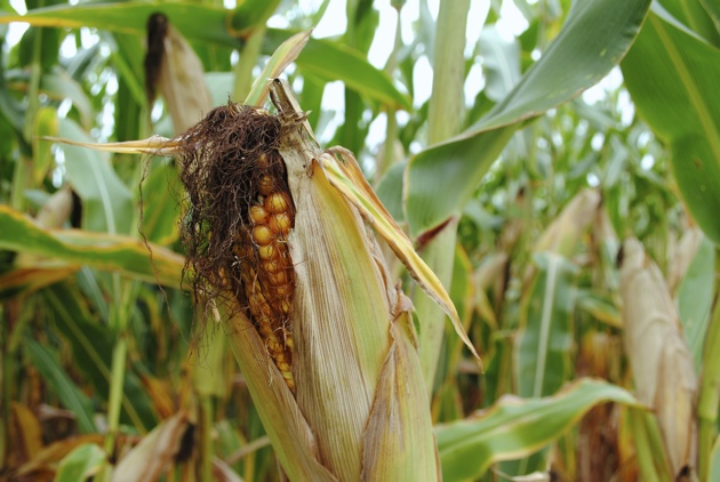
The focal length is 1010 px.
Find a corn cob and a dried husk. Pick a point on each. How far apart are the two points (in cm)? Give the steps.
Corn cob: pixel (270, 266), depth ≈ 42.3 cm
Dried husk: pixel (350, 335), depth ≈ 42.2 cm
Offset in the image plane ≈ 4.4 cm
Depth offset = 42.3 - 42.2 = 0.1 cm
Total distance = √(offset in the image plane² + depth offset²) = √(4.4² + 0.1²) = 4.4 cm
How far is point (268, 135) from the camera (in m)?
0.42
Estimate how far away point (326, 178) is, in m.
0.41
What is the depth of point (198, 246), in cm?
45.5
